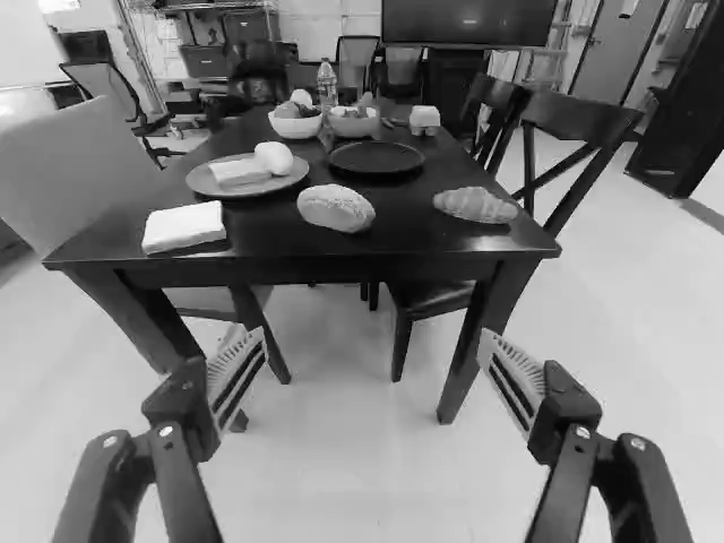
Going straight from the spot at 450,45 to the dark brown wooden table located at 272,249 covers 3.58 metres.
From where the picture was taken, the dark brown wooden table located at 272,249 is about 0.40 metres away.
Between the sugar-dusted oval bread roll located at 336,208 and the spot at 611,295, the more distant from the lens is the spot at 611,295.
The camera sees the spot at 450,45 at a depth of 2.83 metres.
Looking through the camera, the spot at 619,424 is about 0.86 metres away.
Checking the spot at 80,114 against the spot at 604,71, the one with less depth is the spot at 80,114.
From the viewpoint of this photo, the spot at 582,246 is 1.63 metres away.
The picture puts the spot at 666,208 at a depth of 2.04 metres.
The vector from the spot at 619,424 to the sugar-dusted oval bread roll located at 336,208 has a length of 1.12 metres.
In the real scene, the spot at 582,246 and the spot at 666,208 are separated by 1.15 metres, point to point.
